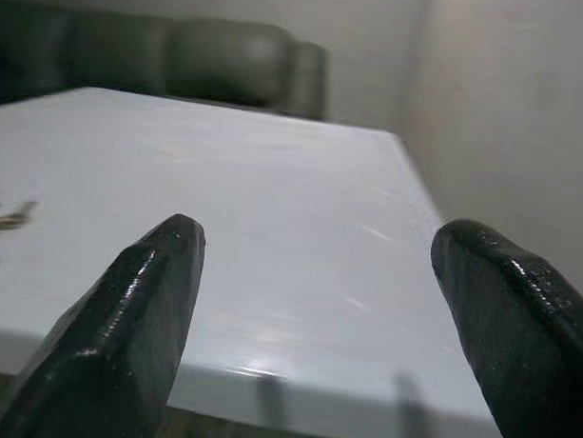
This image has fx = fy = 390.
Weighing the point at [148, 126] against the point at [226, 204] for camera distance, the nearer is the point at [226, 204].
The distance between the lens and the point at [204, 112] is 0.894 meters.
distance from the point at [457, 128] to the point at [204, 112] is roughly 0.573 meters
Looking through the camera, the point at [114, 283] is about 0.066 meters away.
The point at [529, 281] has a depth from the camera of 0.068 meters.
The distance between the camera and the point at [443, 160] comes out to 0.899 meters.
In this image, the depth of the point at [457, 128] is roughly 0.855 meters.
